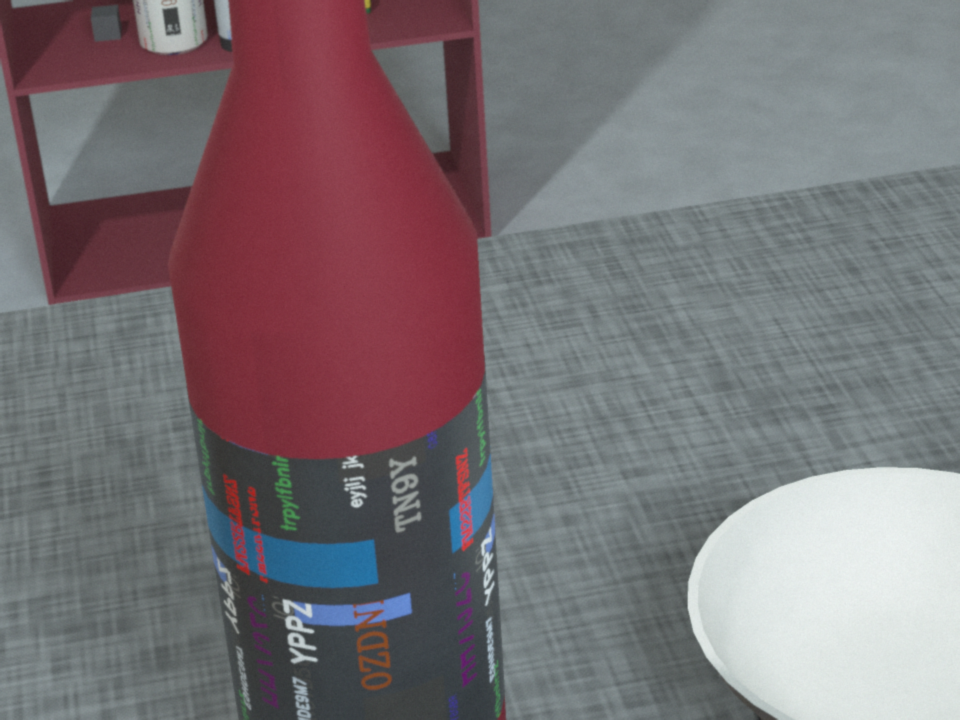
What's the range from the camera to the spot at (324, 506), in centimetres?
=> Around 49.9 centimeters.
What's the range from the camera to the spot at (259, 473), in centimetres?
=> Around 49.9 centimeters.
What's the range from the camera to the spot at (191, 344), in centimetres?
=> Around 49.4 centimeters.
